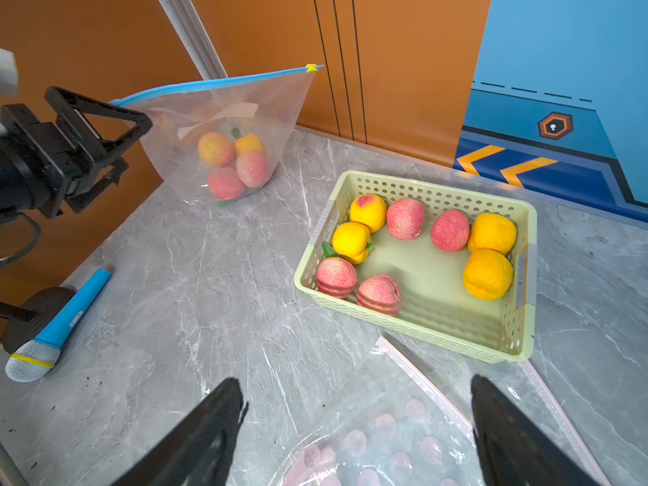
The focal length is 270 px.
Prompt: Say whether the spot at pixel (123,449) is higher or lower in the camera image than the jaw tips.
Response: The spot at pixel (123,449) is lower in the camera image.

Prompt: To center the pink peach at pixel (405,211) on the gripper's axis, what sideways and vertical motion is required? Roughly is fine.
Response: Go 7 cm right and 7 cm down.

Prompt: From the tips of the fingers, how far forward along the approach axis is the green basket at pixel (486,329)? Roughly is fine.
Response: Approximately 23 cm.

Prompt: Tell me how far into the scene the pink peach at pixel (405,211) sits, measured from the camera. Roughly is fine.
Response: It's about 42 cm away.

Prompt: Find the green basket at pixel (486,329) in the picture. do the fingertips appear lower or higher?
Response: In the picture, the fingertips appear lower than the green basket at pixel (486,329).

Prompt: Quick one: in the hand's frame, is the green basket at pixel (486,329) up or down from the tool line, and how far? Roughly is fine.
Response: It's 19 cm down in the gripper's frame.

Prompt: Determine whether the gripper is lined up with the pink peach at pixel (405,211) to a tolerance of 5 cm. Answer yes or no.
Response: no

